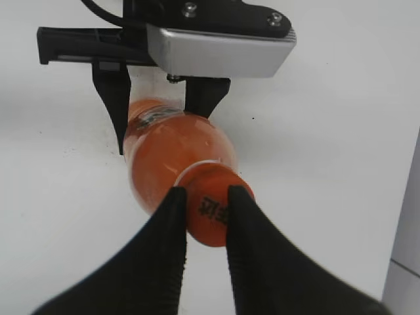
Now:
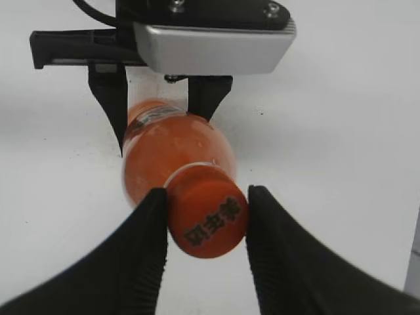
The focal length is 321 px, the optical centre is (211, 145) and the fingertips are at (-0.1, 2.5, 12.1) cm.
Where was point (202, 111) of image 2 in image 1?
[200, 111]
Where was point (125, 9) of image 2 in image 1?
[141, 12]
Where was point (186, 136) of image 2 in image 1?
[192, 136]
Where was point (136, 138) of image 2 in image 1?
[143, 137]
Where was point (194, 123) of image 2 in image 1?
[197, 122]
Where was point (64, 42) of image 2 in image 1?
[70, 39]
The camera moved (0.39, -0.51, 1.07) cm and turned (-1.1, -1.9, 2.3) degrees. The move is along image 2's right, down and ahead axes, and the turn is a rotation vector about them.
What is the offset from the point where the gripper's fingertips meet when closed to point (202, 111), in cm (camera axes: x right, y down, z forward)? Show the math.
In image 1: (200, 111)
Lens distortion: small
With the camera's turn undone = (200, 111) rotated by (1.1, 1.9, -2.3) degrees = (209, 105)
Shift in x = 209 - 202 = 7 px, too small to triangulate
Estimated depth ≈ 24.4 cm
Right of the camera = (x - centre x) · depth / focal length = (202 - 211) · 24.4 / 321 = -0.7 cm
Down from the camera = (y - centre y) · depth / focal length = (111 - 145) · 24.4 / 321 = -2.6 cm
From the fingertips = (right, down, depth) - fingertips = (-0.7, -2.6, 24.4) - (-0.1, 2.5, 12.1) = (-0.6, -5.1, 12.3) cm
Between the fingers? no
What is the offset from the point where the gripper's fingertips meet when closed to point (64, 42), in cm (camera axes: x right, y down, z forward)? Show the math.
In image 1: (70, 39)
Lens distortion: small
With the camera's turn undone = (70, 39) rotated by (1.1, 1.9, -2.3) degrees = (77, 39)
Shift in x = 77 - 64 = 13 px
Pixels from centre = 77 - 211 = -134 px
Depth = (focal length · move right - pixels from centre · move ahead) / shift = (321 · 0.39 - (-134) · 1.07) / 13 = (125.19 - (-143.38)) / 13 = 268.57 / 13 = 20.7 cm
Right of the camera ≈ -9.3 cm
Down from the camera ≈ -6.5 cm
From the fingertips = (right, down, depth) - fingertips = (-9.3, -6.5, 20.7) - (-0.1, 2.5, 12.1) = (-9.2, -9.0, 8.6) cm
Between the fingers? no
